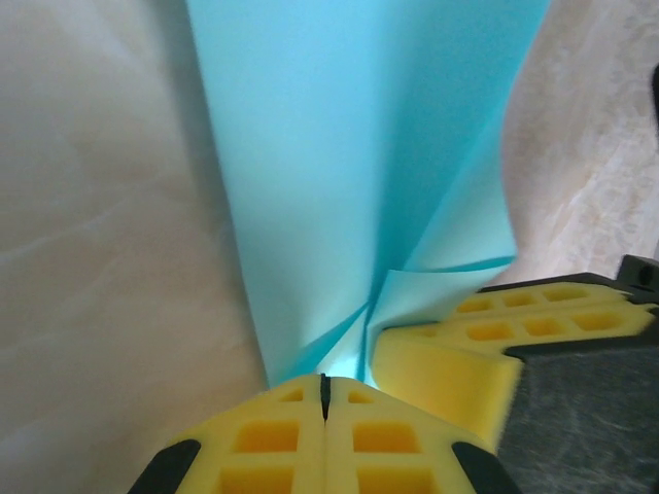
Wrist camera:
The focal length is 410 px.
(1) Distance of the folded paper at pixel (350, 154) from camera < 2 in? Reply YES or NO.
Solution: NO
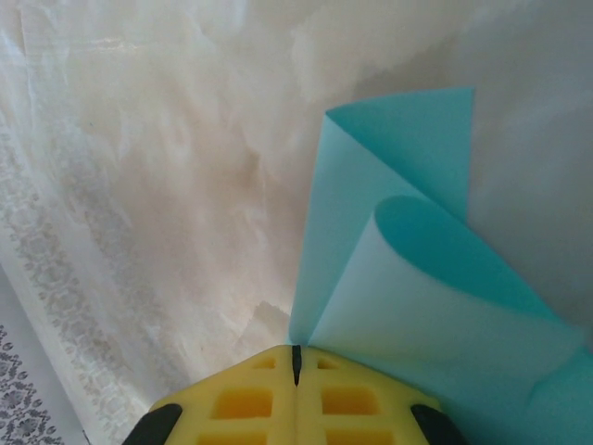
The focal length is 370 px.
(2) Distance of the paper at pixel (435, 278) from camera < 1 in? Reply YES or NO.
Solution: NO
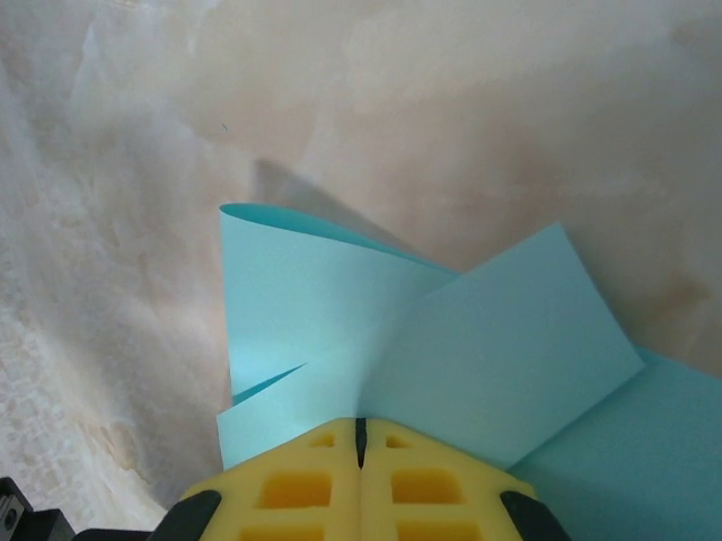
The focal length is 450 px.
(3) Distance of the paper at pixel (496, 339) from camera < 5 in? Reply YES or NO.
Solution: YES
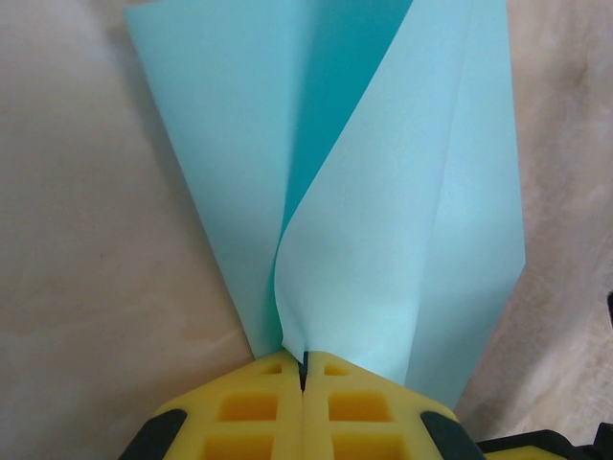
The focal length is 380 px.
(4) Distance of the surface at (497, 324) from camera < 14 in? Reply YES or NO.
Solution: YES
